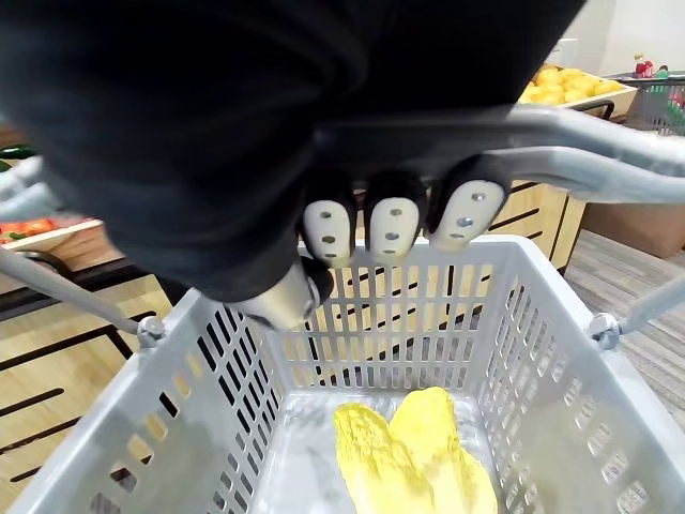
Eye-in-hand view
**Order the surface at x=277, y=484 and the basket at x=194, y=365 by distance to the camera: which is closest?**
The basket at x=194, y=365.

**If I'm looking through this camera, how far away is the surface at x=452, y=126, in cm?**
6.8 centimeters.

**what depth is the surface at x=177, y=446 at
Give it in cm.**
20.0 centimeters.

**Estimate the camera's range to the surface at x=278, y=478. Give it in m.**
0.324 meters.

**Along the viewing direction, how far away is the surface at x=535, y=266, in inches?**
8.6 inches.

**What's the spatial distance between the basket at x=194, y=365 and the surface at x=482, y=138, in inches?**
8.7 inches.

